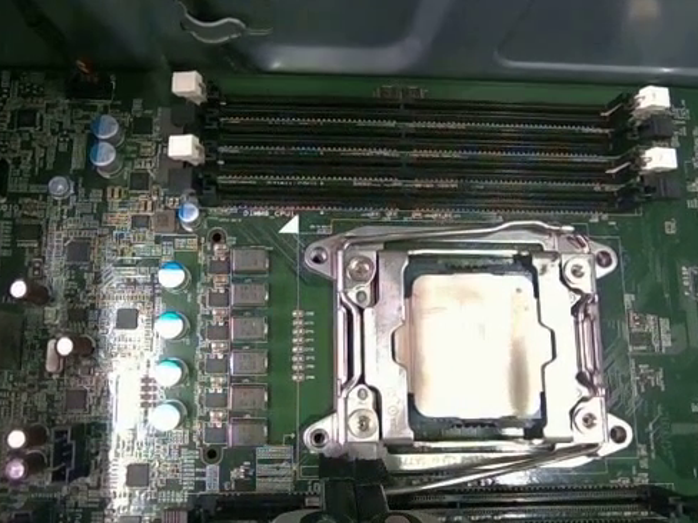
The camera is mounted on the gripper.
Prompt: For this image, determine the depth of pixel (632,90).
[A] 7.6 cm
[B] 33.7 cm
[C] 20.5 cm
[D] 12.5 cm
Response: [C] 20.5 cm

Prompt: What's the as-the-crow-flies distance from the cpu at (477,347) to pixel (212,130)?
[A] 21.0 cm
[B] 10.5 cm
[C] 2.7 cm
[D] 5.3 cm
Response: [B] 10.5 cm

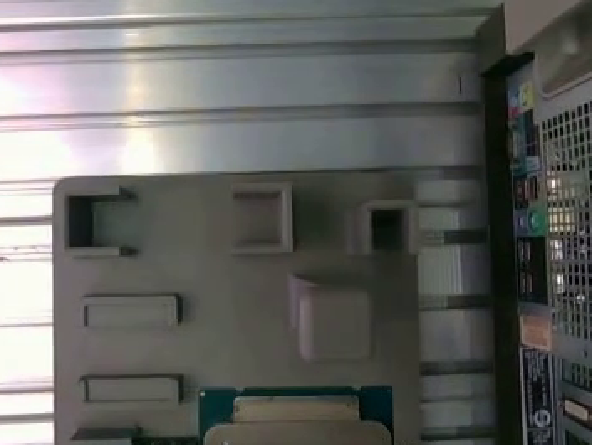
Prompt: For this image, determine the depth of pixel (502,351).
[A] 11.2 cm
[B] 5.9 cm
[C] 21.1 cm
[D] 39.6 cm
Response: [D] 39.6 cm

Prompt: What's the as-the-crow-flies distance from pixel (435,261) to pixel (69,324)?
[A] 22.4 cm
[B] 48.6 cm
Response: [A] 22.4 cm

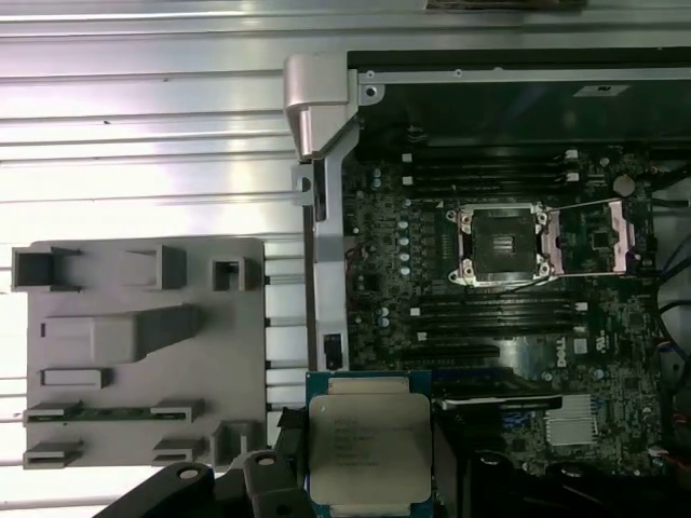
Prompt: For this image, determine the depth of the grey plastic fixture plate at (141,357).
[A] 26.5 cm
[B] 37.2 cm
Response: [A] 26.5 cm

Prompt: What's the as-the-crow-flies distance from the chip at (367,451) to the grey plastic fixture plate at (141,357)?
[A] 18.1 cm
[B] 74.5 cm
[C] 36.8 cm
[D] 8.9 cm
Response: [A] 18.1 cm

